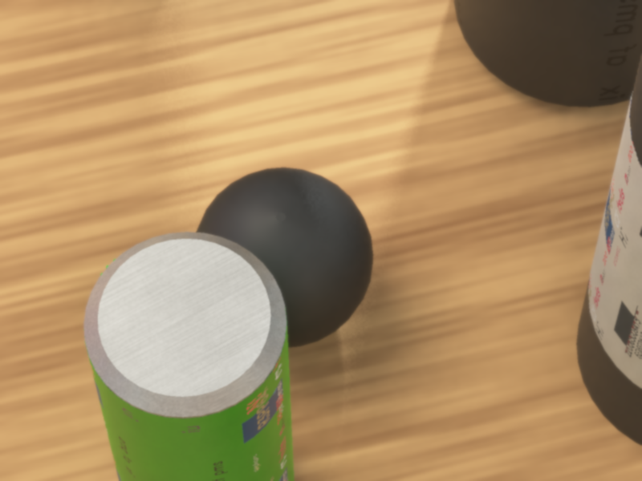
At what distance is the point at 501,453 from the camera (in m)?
0.73

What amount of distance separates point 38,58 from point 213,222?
0.12 meters

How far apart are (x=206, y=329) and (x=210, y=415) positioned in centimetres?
2.3

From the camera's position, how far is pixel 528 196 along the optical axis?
76.7 cm

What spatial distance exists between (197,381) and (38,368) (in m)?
0.16

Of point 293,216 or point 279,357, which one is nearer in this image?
point 279,357

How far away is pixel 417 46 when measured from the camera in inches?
31.19

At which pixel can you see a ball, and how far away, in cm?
(299, 244), 69.9 cm

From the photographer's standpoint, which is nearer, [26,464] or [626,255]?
[626,255]

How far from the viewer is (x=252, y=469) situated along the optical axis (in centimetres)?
64.4

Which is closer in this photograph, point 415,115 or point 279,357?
point 279,357

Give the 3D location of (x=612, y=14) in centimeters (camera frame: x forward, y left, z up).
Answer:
(72.1, -9.1, 7.1)

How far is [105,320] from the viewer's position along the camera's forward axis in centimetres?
60.1

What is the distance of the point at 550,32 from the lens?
2.416ft

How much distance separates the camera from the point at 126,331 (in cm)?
60.0

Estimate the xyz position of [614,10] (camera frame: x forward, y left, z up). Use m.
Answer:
(0.720, -0.091, 0.071)

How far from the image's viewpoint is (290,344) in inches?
28.26

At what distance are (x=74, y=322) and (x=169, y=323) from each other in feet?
0.50
